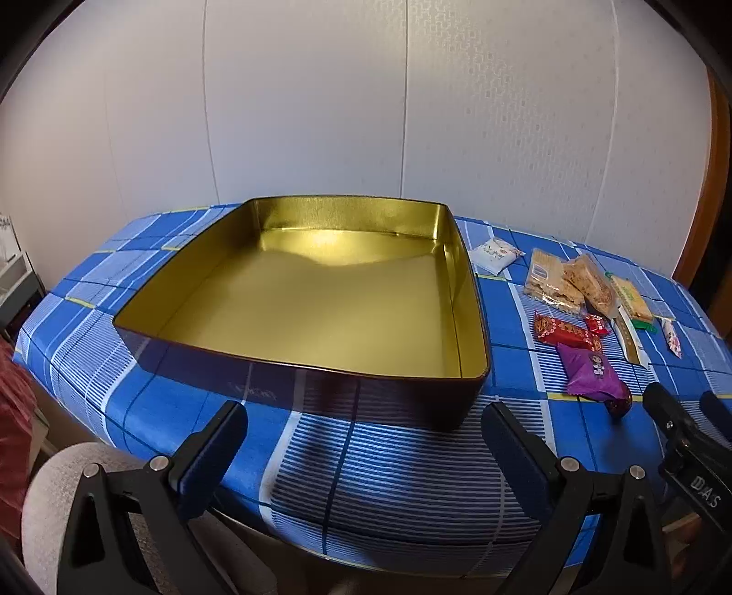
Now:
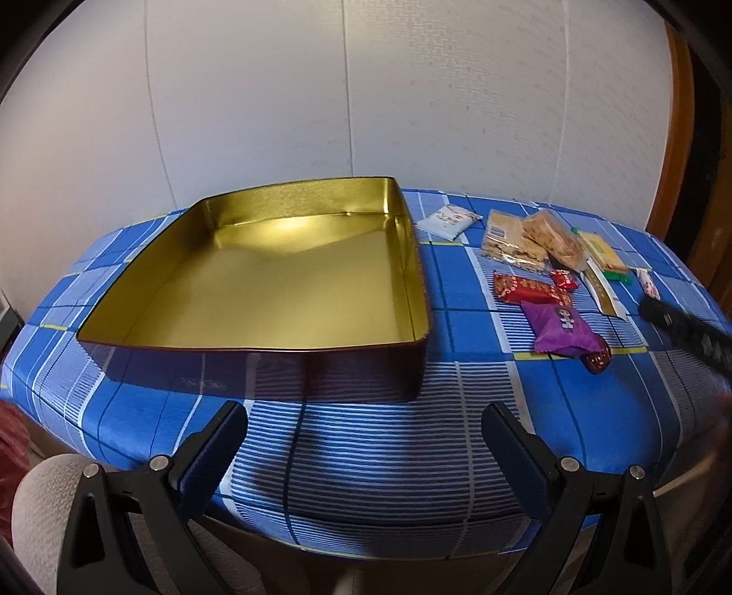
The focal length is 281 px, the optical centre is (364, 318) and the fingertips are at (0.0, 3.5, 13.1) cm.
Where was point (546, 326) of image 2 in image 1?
[579, 371]
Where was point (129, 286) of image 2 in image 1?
[170, 277]
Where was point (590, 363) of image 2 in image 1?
[613, 408]
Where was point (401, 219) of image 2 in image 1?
[451, 247]
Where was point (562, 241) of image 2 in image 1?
[599, 288]
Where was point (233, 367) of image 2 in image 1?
[282, 380]
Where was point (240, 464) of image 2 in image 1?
[282, 473]
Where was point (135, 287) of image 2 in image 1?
[176, 279]
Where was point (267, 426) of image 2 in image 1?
[312, 439]
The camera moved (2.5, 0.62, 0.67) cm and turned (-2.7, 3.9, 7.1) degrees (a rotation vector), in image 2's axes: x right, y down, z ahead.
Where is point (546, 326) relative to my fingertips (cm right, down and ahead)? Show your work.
Same point in image 1: (579, 371)
Lens distortion: too large to triangulate
Depth: about 16.7 cm
Right of the camera: about 12.7 cm
Down from the camera: about 0.6 cm
From the fingertips = (right, down, depth) - fingertips = (12.7, 0.6, 16.7) - (0.0, 3.5, 13.1) = (12.7, -2.9, 3.6) cm
Between the fingers? no
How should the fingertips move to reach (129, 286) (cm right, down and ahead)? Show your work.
Same point in image 1: (170, 277)
Lens distortion: too large to triangulate
Depth: about 21.1 cm
Right of the camera: about -24.0 cm
Down from the camera: about -3.3 cm
From the fingertips = (right, down, depth) - fingertips = (-24.0, -3.3, 21.1) - (0.0, 3.5, 13.1) = (-24.0, -6.8, 8.0) cm
Between the fingers? no
